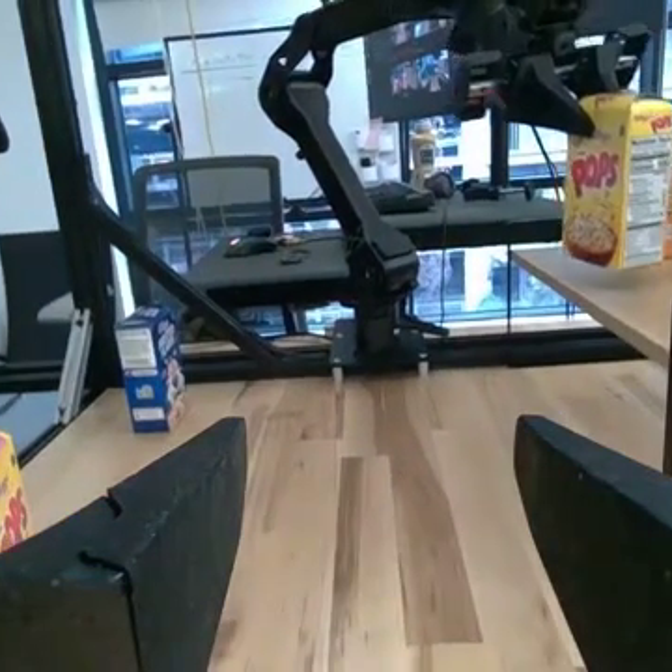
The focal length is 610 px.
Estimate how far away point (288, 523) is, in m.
0.473
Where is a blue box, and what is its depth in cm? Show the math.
Pixel: (146, 333)
Opposite edges: (143, 308), (164, 429)
Size in the image = √((164 − 143)² + (429 − 308)²) = 123 px
Real size ≈ 13.2 cm
Distance = focal length × real size ÷ size in the image = 610 × 13.2 ÷ 123 = 65.5 cm
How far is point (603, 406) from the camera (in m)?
0.630
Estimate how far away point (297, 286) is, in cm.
114.4
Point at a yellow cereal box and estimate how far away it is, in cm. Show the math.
Pixel: (620, 159)
Opposite edges: (608, 265), (628, 94)
Size in the image = √((628 − 608)² + (265 − 94)²) = 172 px
Real size ≈ 12.7 cm
Distance = focal length × real size ÷ size in the image = 610 × 12.7 ÷ 172 = 45.0 cm
